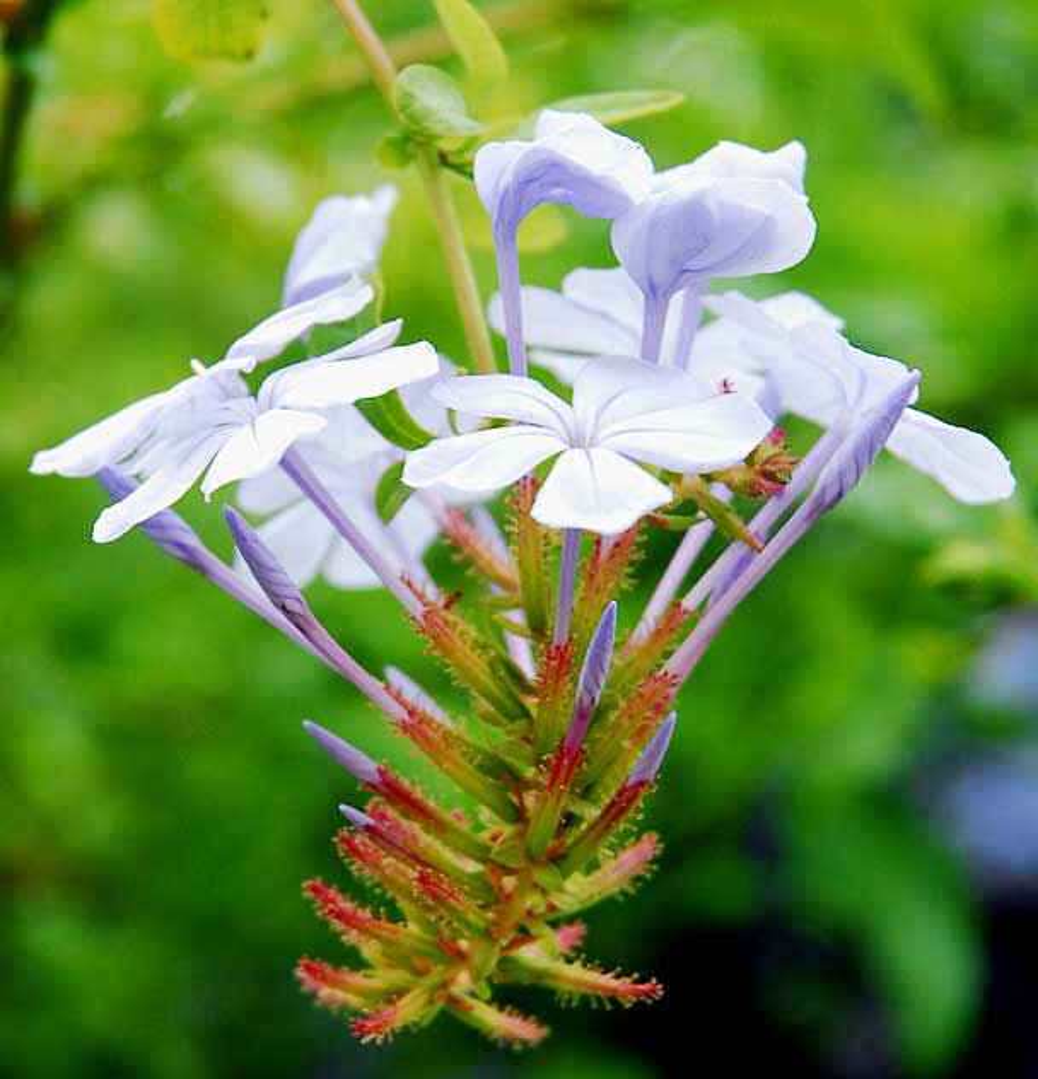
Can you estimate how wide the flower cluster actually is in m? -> Edge to edge, the flower cluster spans 0.066 meters.
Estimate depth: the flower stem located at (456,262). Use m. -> In this image, the depth of the flower stem located at (456,262) is roughly 0.166 meters.
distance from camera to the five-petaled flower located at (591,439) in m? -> The depth of the five-petaled flower located at (591,439) is 0.148 meters.
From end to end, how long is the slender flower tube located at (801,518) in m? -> The maximum extent of the slender flower tube located at (801,518) is roughly 0.027 meters.
